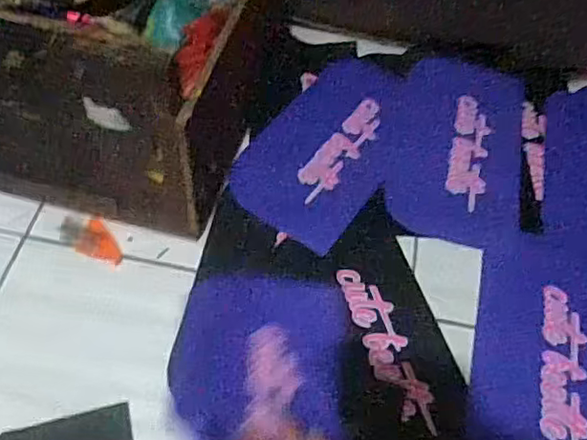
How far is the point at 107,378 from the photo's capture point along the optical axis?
545mm

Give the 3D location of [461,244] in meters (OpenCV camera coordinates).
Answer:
(0.181, 0.026, 0.648)

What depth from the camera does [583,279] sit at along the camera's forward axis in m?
0.627

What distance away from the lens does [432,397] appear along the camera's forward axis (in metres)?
0.555

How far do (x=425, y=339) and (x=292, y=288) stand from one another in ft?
0.460

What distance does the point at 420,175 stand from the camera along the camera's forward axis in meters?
0.699

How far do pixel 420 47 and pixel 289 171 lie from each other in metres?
0.274

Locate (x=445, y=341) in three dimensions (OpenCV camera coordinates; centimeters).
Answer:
(14.9, 11.9, 59.0)

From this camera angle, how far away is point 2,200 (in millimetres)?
644

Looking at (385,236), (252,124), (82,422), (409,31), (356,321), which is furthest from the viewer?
(409,31)

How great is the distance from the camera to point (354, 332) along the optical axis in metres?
0.583

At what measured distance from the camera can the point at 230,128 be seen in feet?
2.329

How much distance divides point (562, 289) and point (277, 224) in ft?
0.999

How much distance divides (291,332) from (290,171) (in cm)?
20.3

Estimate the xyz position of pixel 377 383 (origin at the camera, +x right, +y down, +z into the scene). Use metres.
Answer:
(0.077, 0.151, 0.557)

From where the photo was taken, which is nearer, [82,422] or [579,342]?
[82,422]

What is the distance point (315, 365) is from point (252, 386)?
63 millimetres

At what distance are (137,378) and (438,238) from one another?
1.115 ft

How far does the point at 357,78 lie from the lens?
30.84 inches

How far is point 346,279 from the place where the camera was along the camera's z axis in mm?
617

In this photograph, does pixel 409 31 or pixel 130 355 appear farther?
pixel 409 31

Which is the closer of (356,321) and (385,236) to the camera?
(356,321)

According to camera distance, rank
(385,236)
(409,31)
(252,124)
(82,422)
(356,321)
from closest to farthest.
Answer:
(82,422) → (356,321) → (385,236) → (252,124) → (409,31)
